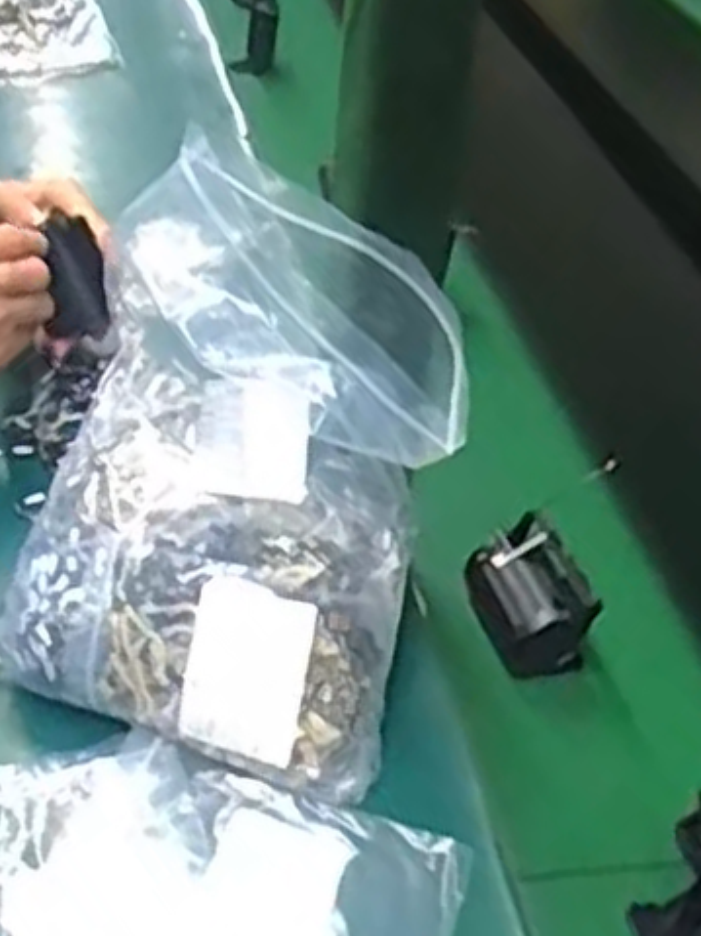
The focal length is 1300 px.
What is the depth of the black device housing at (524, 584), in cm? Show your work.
Endpoints: (496, 537), (573, 670)
Real span ≈ 7.5 cm
Span in pixels = √((573 − 496)² + (670 − 537)²) = 154 px
Depth = focal length × real span ÷ span in pixels = 1300 × 7.5 ÷ 154 = 63.3 cm
